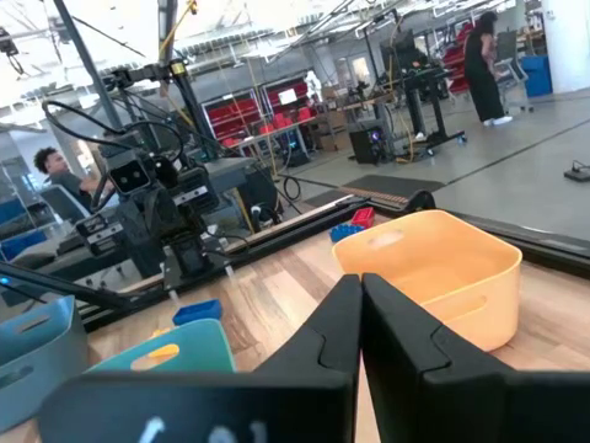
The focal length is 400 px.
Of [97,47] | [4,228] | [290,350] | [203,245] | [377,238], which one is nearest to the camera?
[290,350]

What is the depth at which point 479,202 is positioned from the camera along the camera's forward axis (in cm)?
304.2

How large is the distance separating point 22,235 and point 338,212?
5.788 metres

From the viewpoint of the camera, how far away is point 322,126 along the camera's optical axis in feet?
17.430

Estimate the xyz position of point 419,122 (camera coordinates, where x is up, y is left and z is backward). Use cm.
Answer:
(122.8, -155.2, -482.0)

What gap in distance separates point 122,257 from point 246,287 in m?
0.582

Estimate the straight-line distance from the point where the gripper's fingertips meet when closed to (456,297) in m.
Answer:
0.225

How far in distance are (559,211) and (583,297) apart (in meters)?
2.572

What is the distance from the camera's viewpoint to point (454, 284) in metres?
0.450

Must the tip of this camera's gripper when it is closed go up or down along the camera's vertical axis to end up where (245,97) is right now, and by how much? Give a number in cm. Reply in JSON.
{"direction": "up", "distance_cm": 152.7}

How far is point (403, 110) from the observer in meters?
5.034

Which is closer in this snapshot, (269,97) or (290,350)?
(290,350)

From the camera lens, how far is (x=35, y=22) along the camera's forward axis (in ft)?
14.199

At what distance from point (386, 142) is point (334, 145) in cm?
72.6

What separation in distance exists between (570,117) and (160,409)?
548.7 cm

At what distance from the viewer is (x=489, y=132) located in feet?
16.157

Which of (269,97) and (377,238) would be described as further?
(269,97)

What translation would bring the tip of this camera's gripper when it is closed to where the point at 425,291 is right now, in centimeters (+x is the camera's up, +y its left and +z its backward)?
(-6.3, -13.7, -35.1)

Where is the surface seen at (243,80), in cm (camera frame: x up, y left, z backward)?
(173.8, 62.2, -495.3)

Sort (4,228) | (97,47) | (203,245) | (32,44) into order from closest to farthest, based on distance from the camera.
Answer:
(203,245)
(97,47)
(32,44)
(4,228)

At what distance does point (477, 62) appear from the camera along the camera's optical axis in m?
4.496

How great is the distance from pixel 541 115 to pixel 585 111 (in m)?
0.552

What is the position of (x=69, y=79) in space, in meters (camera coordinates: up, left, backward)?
(1.596, 2.528, -4.613)

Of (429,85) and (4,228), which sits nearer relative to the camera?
(429,85)

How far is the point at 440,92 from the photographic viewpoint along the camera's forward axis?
495.9cm

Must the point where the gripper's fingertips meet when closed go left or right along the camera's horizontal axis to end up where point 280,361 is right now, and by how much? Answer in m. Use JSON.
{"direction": "left", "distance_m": 0.020}

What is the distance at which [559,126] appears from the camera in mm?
4194
